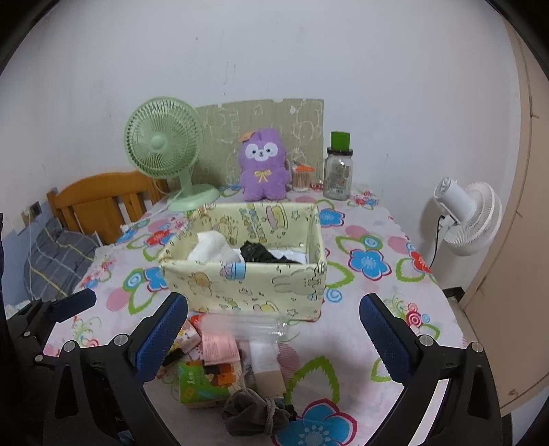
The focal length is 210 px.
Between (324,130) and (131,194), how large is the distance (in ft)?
2.465

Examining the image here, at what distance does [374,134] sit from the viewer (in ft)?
1.878

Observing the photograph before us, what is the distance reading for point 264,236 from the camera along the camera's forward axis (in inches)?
14.13

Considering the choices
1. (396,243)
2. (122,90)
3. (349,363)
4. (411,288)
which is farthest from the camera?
(122,90)

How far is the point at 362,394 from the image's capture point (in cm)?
16.5

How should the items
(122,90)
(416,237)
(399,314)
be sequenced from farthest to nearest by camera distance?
(416,237) → (122,90) → (399,314)

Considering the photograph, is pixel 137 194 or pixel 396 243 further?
pixel 137 194

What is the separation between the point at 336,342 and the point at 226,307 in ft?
0.472

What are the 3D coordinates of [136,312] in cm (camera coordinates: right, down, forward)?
(-21.7, 12.4, 26.9)

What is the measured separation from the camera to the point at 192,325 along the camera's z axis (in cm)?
25.4

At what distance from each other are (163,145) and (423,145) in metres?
0.814

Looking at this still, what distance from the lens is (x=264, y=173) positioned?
1.798 feet

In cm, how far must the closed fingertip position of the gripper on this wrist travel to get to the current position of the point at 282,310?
12.6

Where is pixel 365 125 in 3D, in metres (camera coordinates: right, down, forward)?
(0.296, -0.347, 0.561)

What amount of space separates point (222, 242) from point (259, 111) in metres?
0.459

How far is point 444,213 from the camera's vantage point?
0.549 meters

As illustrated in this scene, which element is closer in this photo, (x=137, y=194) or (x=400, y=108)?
(x=400, y=108)

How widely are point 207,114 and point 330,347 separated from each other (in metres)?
0.687

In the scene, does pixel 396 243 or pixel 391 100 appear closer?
pixel 396 243

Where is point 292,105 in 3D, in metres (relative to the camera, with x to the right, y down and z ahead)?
(0.059, -0.391, 0.551)

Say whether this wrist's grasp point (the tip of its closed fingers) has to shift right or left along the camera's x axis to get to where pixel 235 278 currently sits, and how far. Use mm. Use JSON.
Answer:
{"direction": "left", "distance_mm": 41}

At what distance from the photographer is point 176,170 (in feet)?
1.593

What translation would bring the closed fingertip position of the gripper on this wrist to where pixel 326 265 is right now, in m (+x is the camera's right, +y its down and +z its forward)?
(0.053, -0.005, 0.079)

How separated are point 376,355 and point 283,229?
0.239m

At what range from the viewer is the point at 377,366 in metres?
0.190

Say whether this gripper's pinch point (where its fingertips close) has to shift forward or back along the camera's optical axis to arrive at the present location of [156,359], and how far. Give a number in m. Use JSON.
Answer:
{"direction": "back", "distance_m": 0.063}

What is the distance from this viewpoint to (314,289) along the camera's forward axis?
0.220m
